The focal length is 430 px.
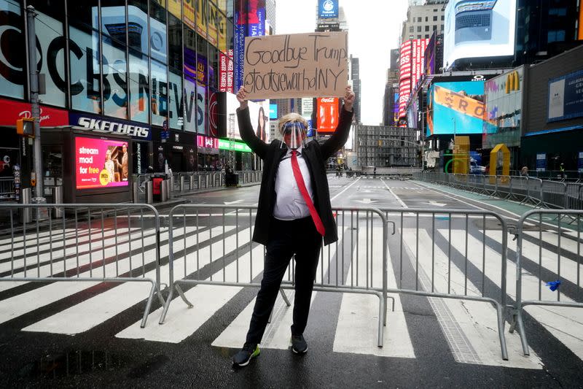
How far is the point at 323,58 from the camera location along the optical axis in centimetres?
475

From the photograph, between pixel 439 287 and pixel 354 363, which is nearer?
pixel 354 363

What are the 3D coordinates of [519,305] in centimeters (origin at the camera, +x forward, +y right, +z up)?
(409, 220, -107)

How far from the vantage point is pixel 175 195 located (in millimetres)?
23922

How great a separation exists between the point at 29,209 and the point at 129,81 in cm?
1801

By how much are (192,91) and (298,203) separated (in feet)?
124

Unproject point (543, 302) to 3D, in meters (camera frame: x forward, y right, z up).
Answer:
(4.17, 2.47, -1.06)

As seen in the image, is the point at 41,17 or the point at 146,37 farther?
the point at 146,37

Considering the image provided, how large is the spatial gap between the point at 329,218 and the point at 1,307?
13.6 ft

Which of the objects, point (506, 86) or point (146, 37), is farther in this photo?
point (506, 86)

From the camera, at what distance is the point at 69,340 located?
402 cm

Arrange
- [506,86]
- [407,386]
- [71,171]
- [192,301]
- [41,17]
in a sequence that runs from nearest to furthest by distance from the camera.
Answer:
[407,386], [192,301], [71,171], [41,17], [506,86]

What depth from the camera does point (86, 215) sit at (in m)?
14.2

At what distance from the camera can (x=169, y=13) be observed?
34.0m

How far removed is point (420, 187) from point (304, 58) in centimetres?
3551

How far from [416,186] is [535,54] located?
1619 inches

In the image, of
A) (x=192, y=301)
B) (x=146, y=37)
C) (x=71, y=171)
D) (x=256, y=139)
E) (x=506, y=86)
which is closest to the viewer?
(x=256, y=139)

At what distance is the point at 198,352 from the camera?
3754mm

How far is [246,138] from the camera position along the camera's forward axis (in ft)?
13.0

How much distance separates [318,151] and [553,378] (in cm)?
257

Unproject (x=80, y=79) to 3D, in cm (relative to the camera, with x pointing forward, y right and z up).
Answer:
(2405, -1193, 651)

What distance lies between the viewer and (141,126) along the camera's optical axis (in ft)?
99.1

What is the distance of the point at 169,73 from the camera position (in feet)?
112
